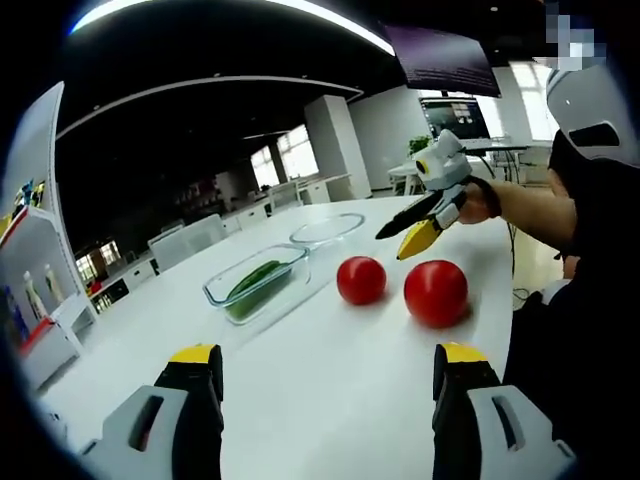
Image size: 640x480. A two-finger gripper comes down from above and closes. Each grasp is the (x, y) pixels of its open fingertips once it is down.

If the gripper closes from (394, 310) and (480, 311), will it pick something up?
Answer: No

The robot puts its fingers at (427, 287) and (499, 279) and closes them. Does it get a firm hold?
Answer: No

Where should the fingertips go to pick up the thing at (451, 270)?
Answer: [[399, 291], [472, 296]]

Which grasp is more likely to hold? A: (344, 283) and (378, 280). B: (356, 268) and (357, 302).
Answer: B

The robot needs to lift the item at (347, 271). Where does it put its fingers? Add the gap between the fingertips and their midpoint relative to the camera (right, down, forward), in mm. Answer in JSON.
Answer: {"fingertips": [[331, 285], [392, 278]], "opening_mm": 85, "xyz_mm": [46, 53, 280]}

